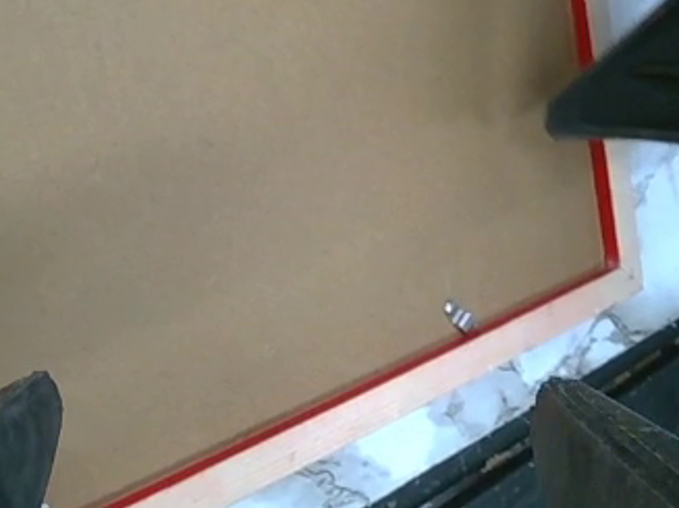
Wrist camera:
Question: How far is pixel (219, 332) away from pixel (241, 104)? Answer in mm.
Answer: 78 mm

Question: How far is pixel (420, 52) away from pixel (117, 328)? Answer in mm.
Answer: 156 mm

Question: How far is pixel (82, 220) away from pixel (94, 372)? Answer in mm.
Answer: 47 mm

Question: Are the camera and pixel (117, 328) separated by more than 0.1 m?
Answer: yep

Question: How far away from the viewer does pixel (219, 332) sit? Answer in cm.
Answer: 27.8 cm

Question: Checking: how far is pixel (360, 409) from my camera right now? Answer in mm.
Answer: 293 mm

